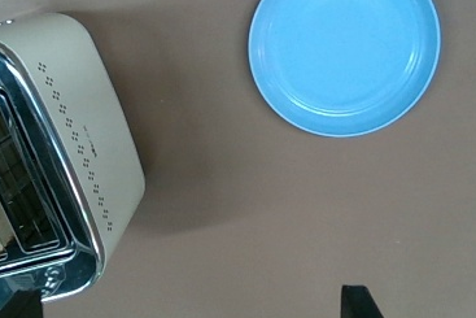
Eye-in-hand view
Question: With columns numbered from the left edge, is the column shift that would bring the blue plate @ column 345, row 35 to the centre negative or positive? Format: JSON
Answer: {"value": "negative"}

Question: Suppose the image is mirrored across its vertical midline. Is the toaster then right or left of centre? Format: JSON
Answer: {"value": "right"}

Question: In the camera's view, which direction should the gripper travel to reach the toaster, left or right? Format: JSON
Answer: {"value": "left"}

